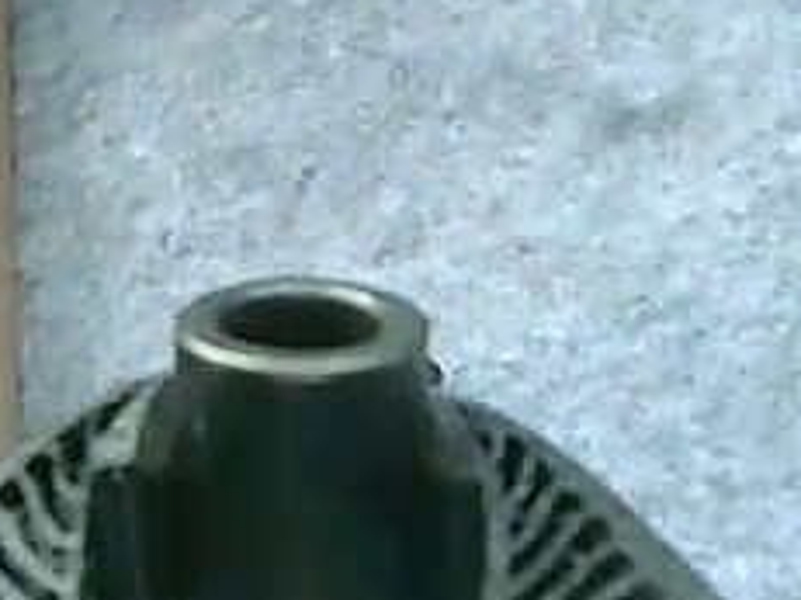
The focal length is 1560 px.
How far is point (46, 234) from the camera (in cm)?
26.3
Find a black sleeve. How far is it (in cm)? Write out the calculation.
Location: (282, 521)
Edge pixels: (151, 558), (481, 521)
Span in pixels = √((481 − 151)² + (558 − 521)²) = 332 px
True span ≈ 2.3 cm
Depth = focal length × true span ÷ span in pixels = 1560 × 2.3 ÷ 332 = 10.8 cm
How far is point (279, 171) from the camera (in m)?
0.25
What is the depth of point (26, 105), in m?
0.28
